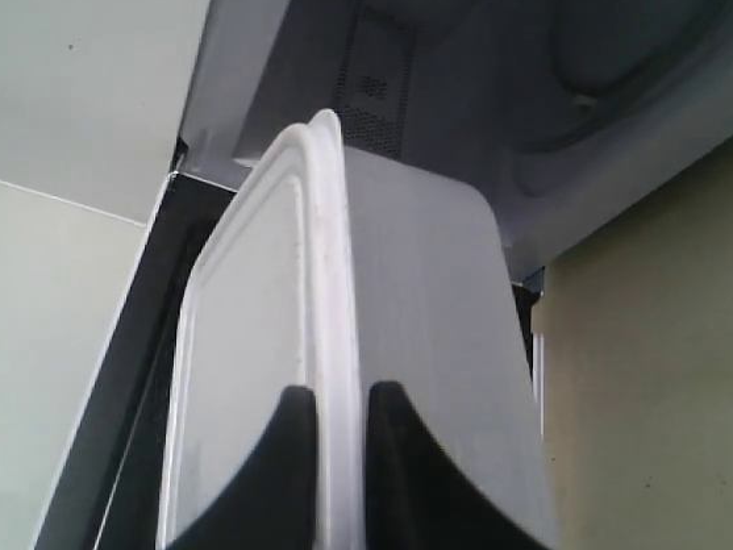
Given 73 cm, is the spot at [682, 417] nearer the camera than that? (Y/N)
Y
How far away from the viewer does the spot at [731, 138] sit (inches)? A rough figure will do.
It's 13 in away.
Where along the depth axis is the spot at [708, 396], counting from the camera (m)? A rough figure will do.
About 0.30 m.
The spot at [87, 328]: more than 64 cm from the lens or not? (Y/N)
Y
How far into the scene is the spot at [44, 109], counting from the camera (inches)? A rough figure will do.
Roughly 32 in from the viewpoint.
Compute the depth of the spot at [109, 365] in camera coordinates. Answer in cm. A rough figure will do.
About 31 cm from the camera.
